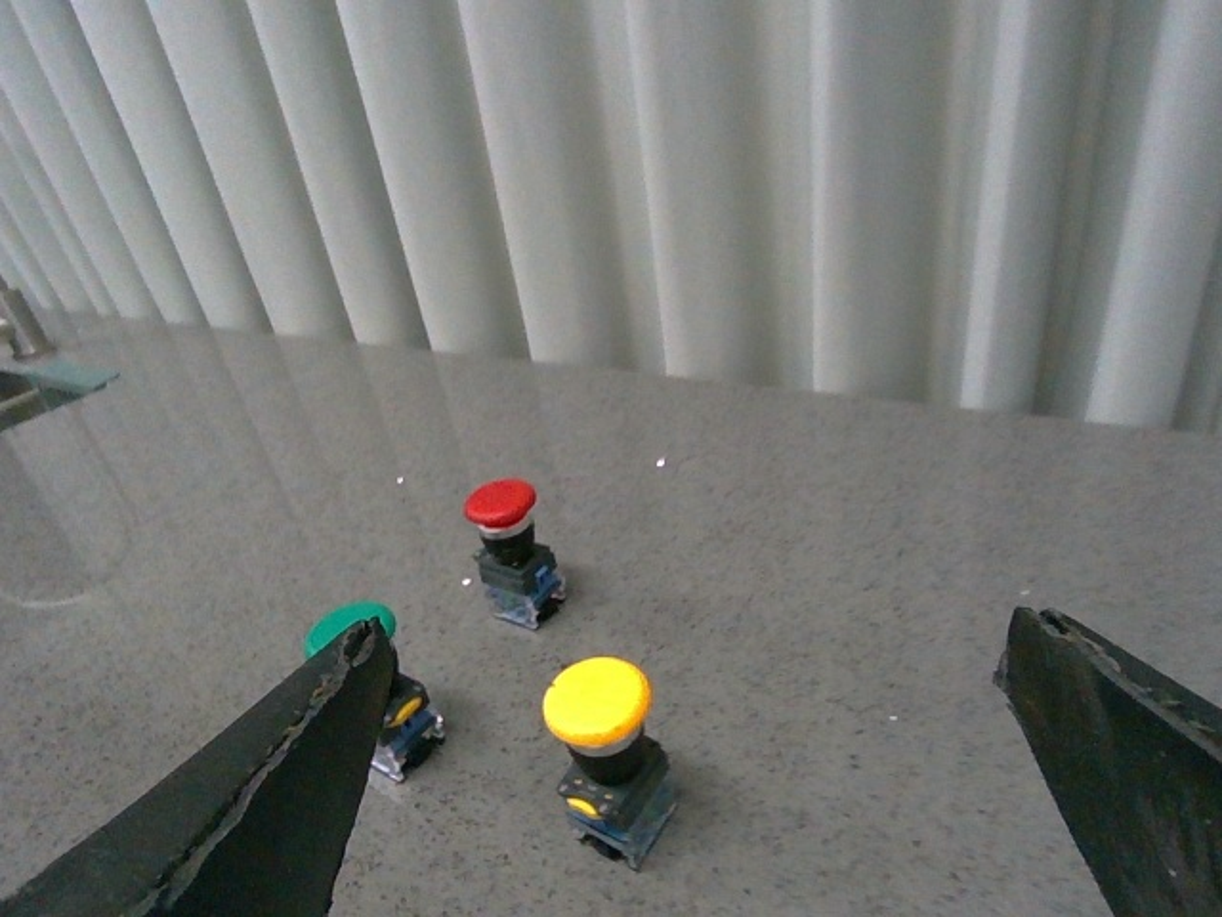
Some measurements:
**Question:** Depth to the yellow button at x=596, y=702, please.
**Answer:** 10.8 inches

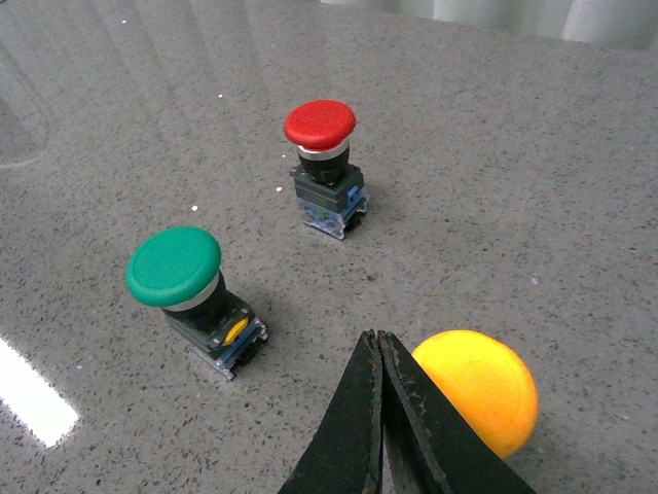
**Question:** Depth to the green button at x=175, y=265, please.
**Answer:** 6.7 inches

